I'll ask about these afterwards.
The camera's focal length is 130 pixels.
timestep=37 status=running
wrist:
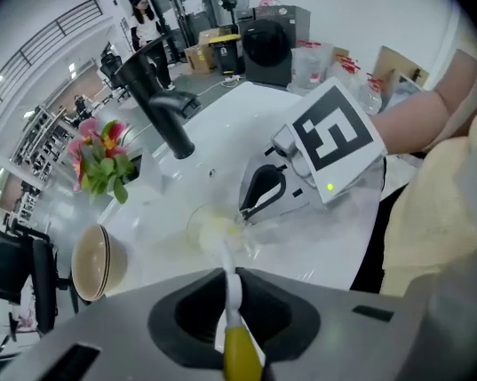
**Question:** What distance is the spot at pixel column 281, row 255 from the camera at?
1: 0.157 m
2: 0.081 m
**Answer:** 1

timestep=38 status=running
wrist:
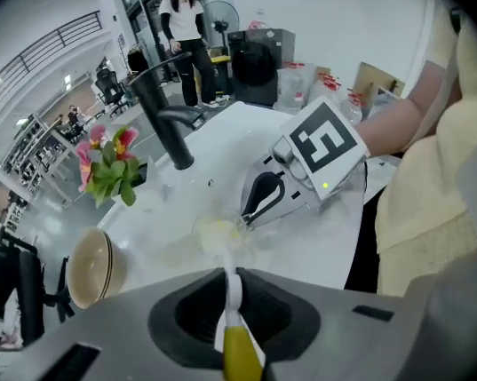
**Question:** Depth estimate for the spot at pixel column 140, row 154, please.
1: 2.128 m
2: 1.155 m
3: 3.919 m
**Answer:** 2

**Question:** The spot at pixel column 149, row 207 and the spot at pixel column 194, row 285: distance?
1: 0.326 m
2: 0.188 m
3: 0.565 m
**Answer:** 2

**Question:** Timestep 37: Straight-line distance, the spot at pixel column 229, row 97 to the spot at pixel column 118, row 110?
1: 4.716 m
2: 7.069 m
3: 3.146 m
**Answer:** 3

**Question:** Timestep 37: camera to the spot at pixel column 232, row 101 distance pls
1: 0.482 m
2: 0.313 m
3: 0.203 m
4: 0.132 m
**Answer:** 2

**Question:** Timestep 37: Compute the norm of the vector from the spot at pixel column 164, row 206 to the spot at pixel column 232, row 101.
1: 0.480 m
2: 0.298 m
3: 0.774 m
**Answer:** 2

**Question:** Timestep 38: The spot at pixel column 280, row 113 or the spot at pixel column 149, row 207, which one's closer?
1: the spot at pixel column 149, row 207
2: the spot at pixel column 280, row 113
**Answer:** 1

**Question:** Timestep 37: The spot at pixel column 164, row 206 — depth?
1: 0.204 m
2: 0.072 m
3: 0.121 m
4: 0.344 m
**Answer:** 1

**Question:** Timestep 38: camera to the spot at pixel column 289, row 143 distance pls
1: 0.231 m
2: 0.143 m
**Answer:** 2

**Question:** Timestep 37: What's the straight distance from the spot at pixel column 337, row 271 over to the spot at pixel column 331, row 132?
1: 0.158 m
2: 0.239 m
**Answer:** 1

